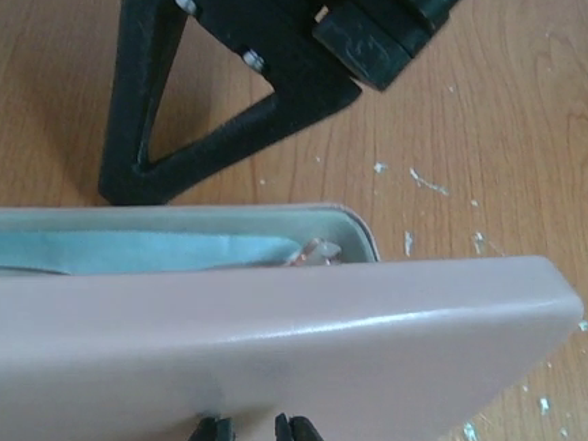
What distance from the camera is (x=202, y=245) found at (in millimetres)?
163

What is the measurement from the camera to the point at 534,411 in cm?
20.6

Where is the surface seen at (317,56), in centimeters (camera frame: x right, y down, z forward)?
(0.5, -3.8, 12.8)

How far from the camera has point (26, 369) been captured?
68 mm

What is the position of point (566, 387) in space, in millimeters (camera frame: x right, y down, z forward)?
(109, 67, 219)

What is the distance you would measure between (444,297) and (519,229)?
0.17 meters

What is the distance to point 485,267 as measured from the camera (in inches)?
4.43

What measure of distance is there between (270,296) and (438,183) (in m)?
0.17

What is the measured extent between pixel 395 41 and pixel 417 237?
4.76 inches

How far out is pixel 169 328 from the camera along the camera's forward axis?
77mm

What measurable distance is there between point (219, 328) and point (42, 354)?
26mm

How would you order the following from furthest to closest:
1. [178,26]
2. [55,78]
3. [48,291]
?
[55,78], [178,26], [48,291]

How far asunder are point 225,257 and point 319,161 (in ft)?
0.22

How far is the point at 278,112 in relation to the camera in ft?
0.46

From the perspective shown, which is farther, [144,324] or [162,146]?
[162,146]

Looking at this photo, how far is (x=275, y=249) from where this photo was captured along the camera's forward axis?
0.17 m

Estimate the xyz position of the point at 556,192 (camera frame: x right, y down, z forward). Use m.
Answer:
(0.128, -0.013, 0.274)

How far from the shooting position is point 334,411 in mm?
113

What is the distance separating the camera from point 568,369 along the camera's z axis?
223 millimetres

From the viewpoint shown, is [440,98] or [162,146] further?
[440,98]

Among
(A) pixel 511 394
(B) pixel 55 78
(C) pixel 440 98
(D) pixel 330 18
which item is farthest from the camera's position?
(C) pixel 440 98

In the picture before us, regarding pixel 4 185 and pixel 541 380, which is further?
pixel 541 380

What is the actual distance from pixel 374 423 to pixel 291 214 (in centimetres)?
7.1
